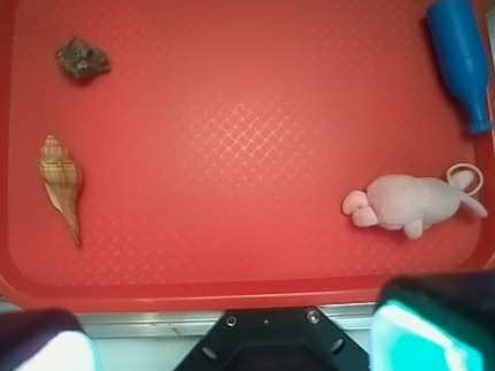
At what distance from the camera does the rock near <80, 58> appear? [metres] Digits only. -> 0.273
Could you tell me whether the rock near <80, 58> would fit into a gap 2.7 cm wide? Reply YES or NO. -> NO.
